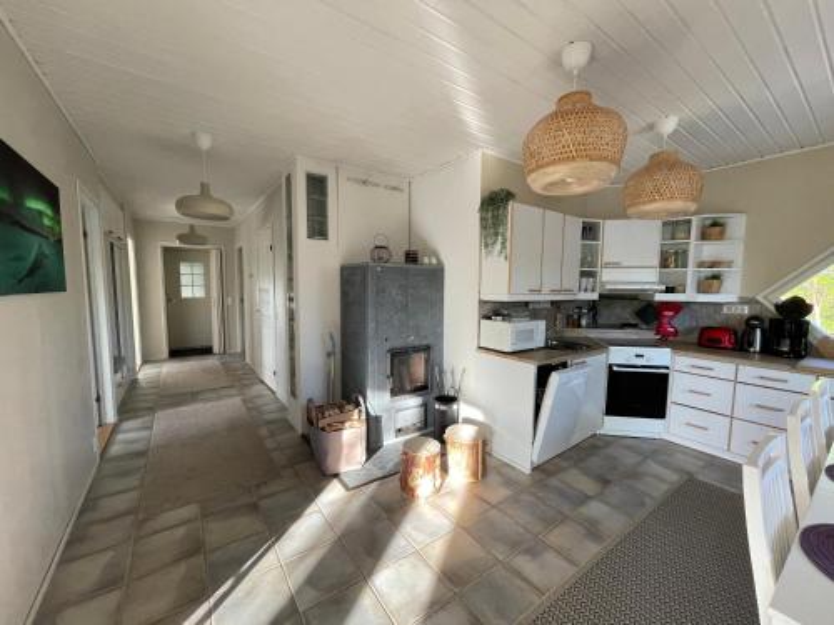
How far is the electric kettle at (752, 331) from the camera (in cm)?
291.2
